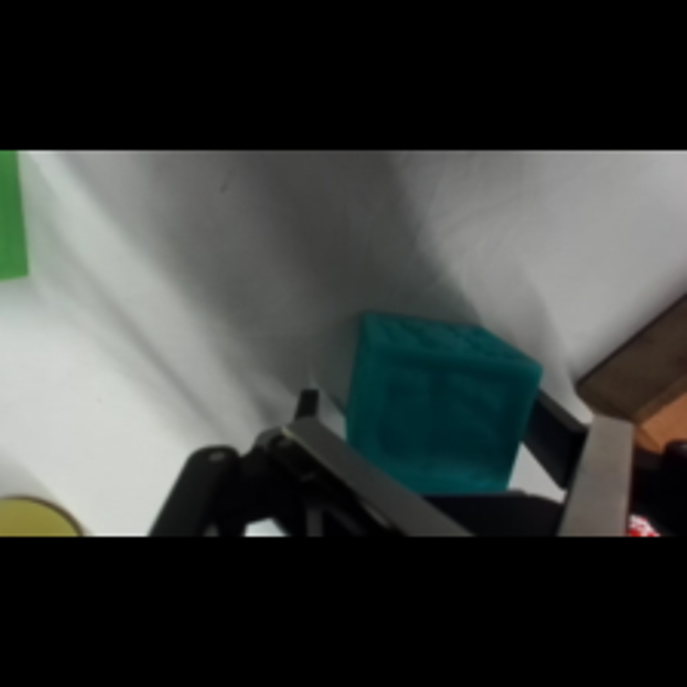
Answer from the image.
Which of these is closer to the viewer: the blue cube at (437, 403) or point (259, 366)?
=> Weighing the blue cube at (437, 403) against point (259, 366) for camera distance, the nearer is the blue cube at (437, 403).
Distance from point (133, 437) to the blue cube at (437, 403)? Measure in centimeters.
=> From the blue cube at (437, 403) to point (133, 437) it is 14.6 centimeters.
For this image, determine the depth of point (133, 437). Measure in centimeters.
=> The range from the camera to point (133, 437) is 17.8 centimeters.
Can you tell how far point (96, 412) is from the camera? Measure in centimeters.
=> The z-distance from the camera to point (96, 412) is 17.5 centimeters.
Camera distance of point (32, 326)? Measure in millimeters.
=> Relative to the camera, point (32, 326) sits at a depth of 163 millimeters.
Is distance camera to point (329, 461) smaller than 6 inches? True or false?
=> true
